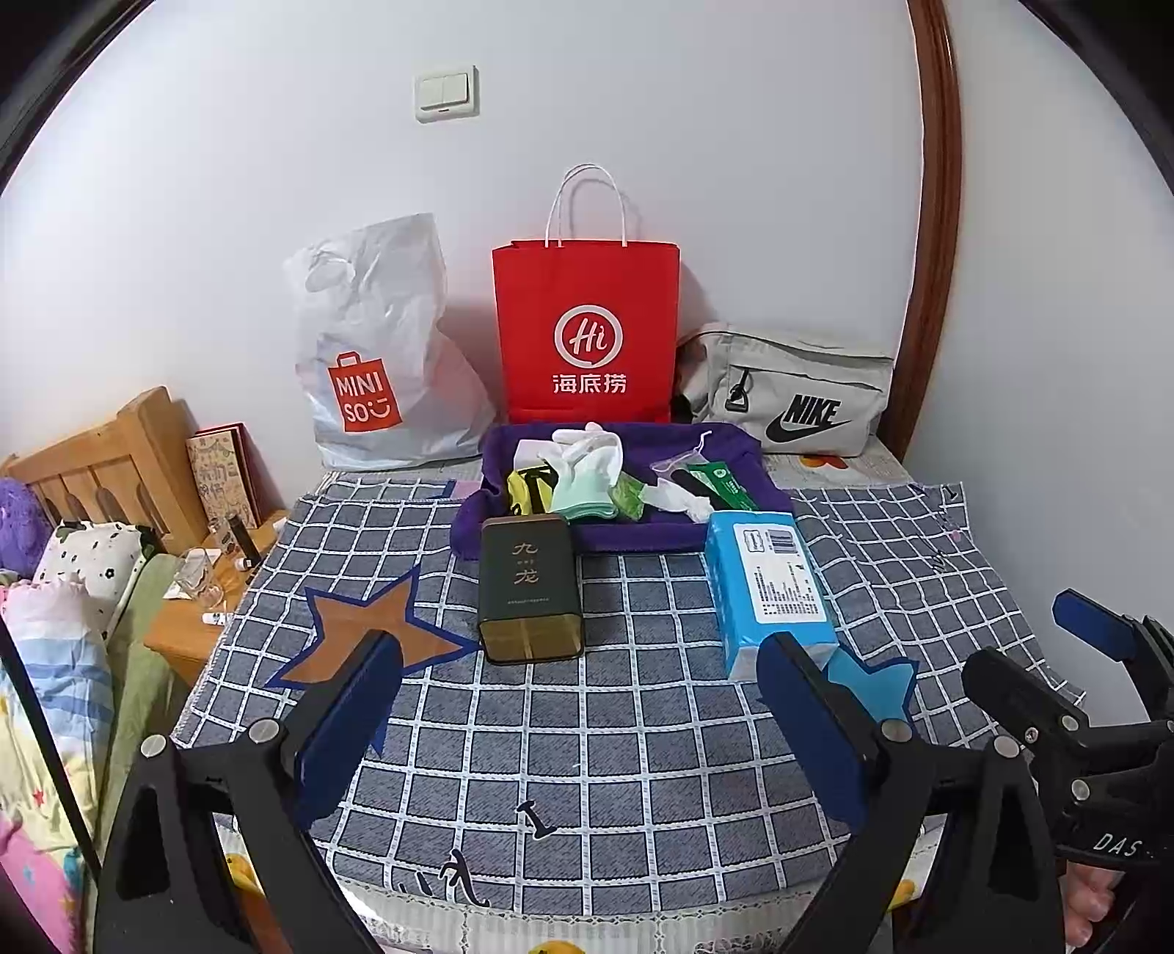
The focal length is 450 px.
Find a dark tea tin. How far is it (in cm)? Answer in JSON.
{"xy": [529, 588], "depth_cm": 34.3}
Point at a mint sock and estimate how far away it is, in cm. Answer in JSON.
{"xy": [584, 492], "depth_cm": 44.7}
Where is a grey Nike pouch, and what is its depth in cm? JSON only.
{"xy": [793, 390], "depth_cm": 56.4}
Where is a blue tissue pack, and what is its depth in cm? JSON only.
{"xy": [771, 588], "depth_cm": 34.7}
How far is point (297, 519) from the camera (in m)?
0.489
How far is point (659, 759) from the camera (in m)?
0.289
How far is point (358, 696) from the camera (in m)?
0.083
